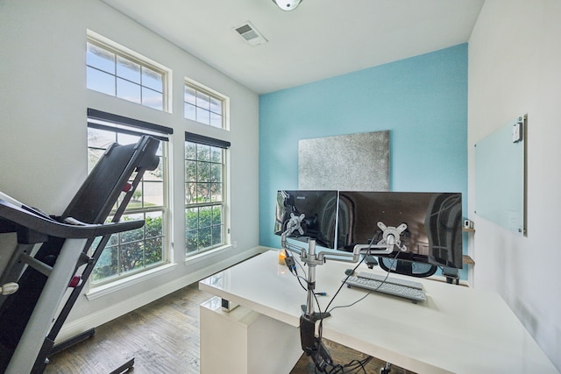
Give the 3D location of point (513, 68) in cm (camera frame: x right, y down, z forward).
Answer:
(152, -77, 141)

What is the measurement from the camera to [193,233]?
3.06m

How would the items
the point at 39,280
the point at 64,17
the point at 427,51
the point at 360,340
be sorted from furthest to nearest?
the point at 427,51, the point at 64,17, the point at 39,280, the point at 360,340

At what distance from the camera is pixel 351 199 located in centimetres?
124

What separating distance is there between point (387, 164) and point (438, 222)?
2.20 metres

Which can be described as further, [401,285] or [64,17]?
[64,17]

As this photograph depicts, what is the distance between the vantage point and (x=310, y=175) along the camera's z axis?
3.63 meters

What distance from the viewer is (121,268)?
7.53ft

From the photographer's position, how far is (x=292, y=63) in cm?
310

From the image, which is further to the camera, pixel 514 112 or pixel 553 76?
pixel 514 112

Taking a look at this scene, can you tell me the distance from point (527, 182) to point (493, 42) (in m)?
1.35

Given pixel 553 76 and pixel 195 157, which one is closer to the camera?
pixel 553 76

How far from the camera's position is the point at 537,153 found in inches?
44.5

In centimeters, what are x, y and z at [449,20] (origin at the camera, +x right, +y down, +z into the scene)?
(180, -178, 230)

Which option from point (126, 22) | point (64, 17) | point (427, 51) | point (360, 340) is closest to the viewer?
point (360, 340)

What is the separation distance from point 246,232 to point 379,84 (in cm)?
321

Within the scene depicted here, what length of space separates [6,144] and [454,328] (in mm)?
2889

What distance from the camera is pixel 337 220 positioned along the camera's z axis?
4.13 ft

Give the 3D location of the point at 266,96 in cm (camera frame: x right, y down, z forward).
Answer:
(-28, -173, 413)

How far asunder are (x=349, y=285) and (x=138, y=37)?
3.10m

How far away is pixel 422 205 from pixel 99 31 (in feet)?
9.88

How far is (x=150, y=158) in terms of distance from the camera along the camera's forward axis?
4.44 ft

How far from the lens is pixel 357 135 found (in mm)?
3260
